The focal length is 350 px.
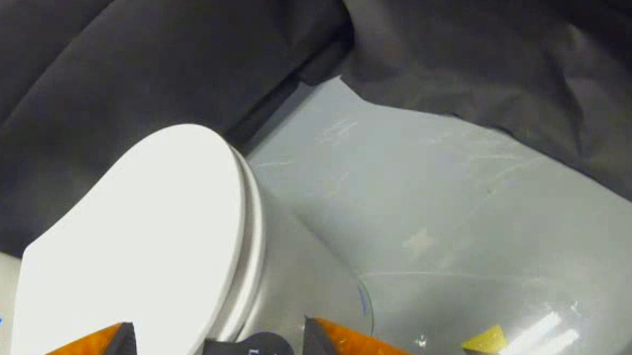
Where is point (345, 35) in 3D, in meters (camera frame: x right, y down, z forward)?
(0.097, -0.423, 0.863)

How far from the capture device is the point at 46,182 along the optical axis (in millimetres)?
667

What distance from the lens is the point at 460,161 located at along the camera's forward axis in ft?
2.076

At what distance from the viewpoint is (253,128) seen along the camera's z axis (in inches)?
36.51

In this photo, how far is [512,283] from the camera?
1.576ft

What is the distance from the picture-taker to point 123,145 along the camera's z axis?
2.334 feet

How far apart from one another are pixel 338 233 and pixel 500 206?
0.316m

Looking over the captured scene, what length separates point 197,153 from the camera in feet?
1.034

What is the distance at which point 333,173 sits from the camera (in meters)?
0.765

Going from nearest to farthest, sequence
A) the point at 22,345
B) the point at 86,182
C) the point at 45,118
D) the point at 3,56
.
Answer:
the point at 22,345, the point at 3,56, the point at 45,118, the point at 86,182

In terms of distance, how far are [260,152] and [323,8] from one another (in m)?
0.446

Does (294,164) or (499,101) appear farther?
(294,164)

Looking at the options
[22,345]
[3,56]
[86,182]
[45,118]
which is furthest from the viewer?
[86,182]

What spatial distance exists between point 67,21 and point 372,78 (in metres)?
0.701

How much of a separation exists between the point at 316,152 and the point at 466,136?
0.342 meters

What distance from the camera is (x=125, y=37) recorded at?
0.564 meters

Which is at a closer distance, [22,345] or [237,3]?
[22,345]

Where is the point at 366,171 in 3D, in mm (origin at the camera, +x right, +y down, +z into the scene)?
(106, -15, 726)

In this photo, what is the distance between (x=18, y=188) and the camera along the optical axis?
63.3 cm

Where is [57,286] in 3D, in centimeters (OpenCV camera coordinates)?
(-29.9, 15.4, 32.1)

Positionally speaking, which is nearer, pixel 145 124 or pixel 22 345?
pixel 22 345

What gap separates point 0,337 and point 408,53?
38.71 inches

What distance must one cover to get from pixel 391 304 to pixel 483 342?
0.602ft
